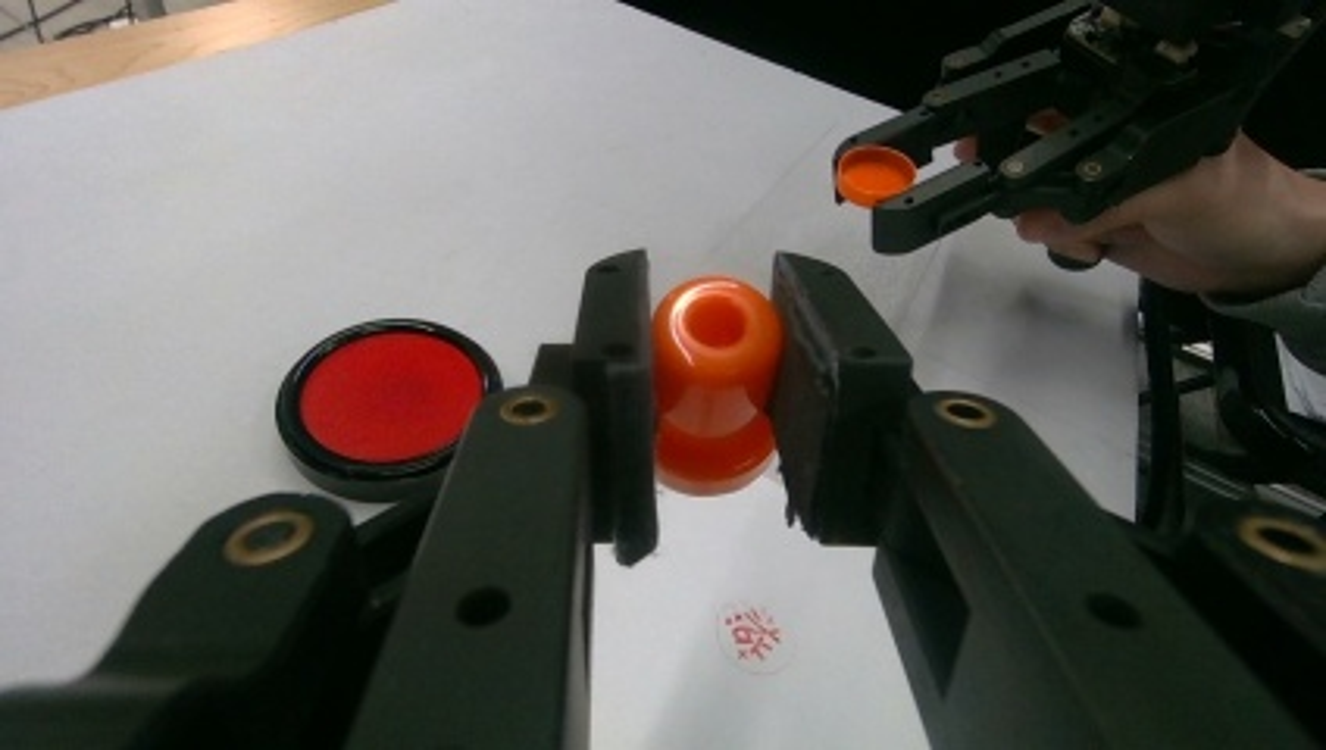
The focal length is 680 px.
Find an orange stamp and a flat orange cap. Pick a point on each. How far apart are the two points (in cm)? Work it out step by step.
Orange stamp: at (717, 382), depth ≈ 9.5 cm
Flat orange cap: at (874, 173), depth ≈ 24.0 cm
Offset in the image plane ≈ 9.9 cm
Depth offset = 24.0 - 9.5 = 14.5 cm
Distance = sqrt(offset in the image plane^2 + depth offset^2) = sqrt(9.9^2 + 14.5^2) = 17.6 cm
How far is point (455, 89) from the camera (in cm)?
38.9
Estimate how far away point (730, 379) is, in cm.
9.5
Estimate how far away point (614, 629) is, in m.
0.190
